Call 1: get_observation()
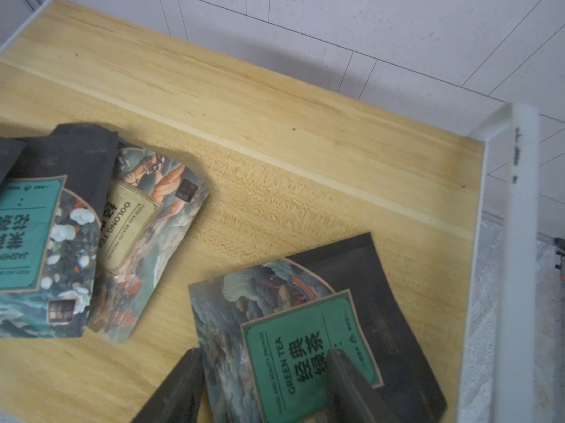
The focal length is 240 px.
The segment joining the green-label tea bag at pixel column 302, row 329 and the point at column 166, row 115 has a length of 12.8 cm.
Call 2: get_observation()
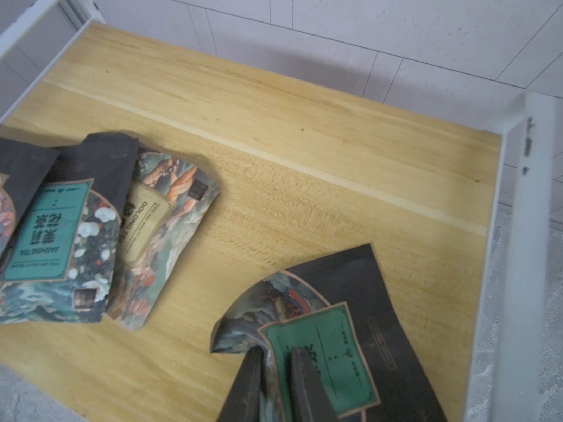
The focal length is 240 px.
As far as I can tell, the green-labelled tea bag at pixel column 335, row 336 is 9.8 cm from the camera.
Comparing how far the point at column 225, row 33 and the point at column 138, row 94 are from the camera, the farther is the point at column 225, row 33.
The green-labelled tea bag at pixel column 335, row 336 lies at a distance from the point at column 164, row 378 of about 7.5 cm.
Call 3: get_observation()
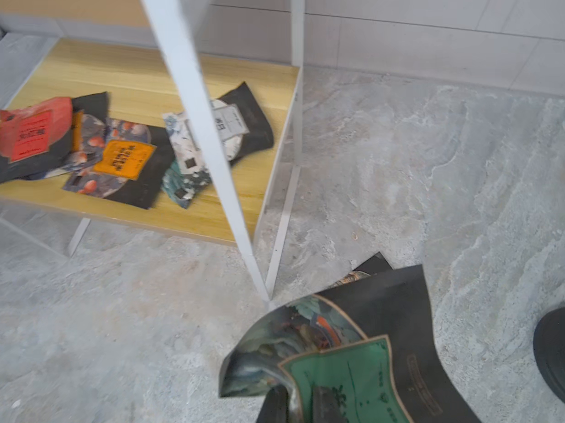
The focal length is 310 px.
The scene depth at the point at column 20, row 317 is 41.0 cm.
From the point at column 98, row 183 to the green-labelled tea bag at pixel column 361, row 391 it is 27.8 cm.
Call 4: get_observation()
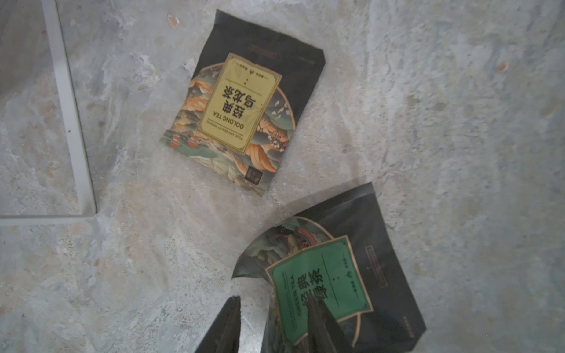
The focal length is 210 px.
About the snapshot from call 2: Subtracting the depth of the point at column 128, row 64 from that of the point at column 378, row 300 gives -6.3 cm.
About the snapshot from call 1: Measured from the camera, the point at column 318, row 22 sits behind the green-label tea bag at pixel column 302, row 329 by 26.0 cm.
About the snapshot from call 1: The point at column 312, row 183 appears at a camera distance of 12.8 cm.
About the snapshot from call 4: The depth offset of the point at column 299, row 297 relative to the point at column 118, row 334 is -2.1 cm.
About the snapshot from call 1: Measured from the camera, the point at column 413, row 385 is 9.8 cm away.
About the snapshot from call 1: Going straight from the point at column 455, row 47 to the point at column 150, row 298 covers 42.4 cm.
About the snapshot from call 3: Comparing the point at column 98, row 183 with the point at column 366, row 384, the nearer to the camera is the point at column 366, row 384.
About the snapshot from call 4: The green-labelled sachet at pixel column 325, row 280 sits 10.8 cm from the camera.
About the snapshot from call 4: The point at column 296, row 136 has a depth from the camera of 12.6 cm.
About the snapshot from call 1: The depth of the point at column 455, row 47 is 32.9 cm.
